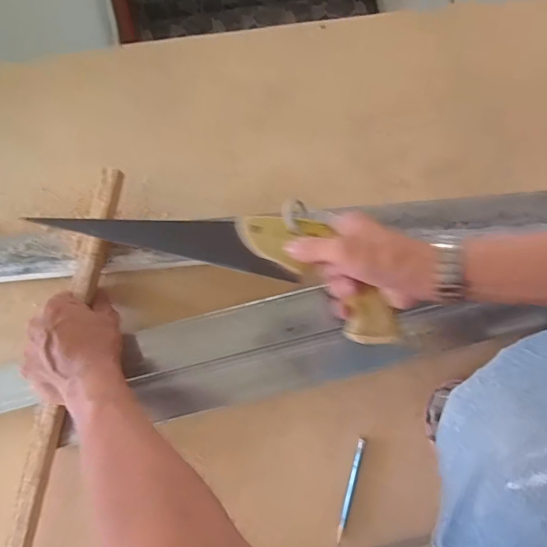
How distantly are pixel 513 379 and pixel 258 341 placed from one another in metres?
0.332

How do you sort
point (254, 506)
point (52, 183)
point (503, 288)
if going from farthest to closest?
1. point (52, 183)
2. point (254, 506)
3. point (503, 288)

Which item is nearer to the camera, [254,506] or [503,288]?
[503,288]

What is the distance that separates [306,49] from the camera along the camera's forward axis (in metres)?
0.574

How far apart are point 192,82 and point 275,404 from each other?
402 millimetres

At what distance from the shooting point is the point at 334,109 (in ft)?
1.840

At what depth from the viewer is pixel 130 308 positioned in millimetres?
517

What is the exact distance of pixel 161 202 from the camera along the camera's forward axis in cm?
53.9

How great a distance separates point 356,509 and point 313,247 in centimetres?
28.8

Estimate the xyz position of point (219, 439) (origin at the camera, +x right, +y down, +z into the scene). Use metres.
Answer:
(-0.059, 0.180, 0.485)

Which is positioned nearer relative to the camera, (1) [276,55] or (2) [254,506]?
(2) [254,506]

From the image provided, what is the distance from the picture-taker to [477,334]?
478 mm

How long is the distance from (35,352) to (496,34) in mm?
628

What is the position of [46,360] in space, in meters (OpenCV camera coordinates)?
(-0.218, 0.083, 0.429)

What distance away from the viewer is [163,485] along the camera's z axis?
0.274 metres

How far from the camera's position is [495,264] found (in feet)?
1.180

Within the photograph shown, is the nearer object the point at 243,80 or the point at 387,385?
the point at 387,385

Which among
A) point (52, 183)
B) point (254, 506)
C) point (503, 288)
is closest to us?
point (503, 288)

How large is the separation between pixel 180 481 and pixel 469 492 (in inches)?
7.36

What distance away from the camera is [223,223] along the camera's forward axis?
1.499 feet

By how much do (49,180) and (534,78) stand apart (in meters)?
0.611

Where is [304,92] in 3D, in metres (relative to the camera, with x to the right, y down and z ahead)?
(0.039, -0.229, 0.566)

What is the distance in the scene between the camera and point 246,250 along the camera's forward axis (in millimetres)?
447
